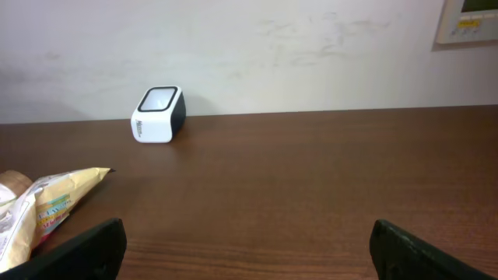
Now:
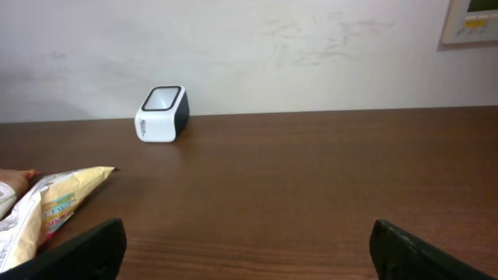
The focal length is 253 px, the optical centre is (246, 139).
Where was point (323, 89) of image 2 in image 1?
[319, 89]
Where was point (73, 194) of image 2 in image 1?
[68, 196]
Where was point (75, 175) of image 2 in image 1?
[70, 176]
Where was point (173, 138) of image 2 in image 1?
[169, 139]
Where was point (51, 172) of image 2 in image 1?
[47, 173]
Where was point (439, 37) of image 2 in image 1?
[433, 37]
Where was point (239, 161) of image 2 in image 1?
[235, 161]
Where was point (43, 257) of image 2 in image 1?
on the gripper
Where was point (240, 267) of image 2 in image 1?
[236, 267]
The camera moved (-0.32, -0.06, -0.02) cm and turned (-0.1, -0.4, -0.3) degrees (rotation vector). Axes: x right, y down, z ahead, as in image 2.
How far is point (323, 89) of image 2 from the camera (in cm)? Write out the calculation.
Same point in image 1: (319, 89)
Lens distortion: small
With the camera's turn undone = (319, 89) rotated by (0.1, 0.4, 0.3) degrees = (321, 89)
Shift in x = 321 − 323 = -2 px, too small to triangulate
Estimated depth ≈ 59.1 cm
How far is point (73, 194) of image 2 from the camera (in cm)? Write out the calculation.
Same point in image 1: (68, 196)
Lens distortion: small
With the camera's turn undone = (68, 196) rotated by (0.1, 0.4, 0.3) degrees = (70, 194)
Shift in x = 70 − 73 = -3 px, too small to triangulate
Estimated depth ≈ 33.1 cm
